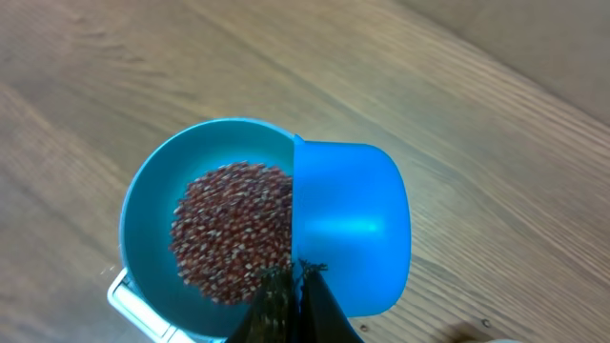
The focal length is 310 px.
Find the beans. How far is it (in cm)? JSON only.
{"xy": [229, 229], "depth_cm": 27.7}
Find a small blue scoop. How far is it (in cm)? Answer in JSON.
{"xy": [348, 229], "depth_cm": 10.5}
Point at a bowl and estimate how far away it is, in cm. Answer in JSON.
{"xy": [143, 210], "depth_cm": 25.4}
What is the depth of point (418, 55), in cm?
37.8
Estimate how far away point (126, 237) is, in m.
0.234
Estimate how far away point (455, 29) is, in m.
0.380
